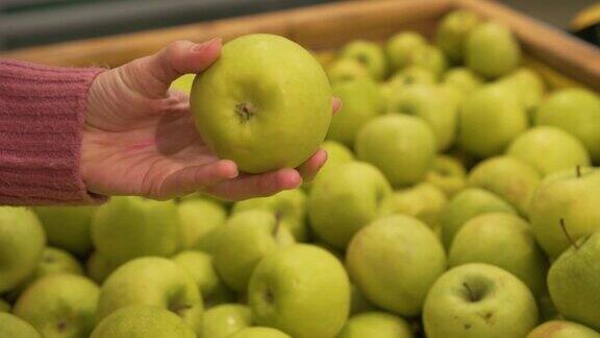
**Question:** the green apple at (263, 103) how wide
Use cm.
**Answer:** about 8.0 cm

**Question:** the depth at the green apple at (263, 103)? Use cm.
**Answer:** about 63.0 cm

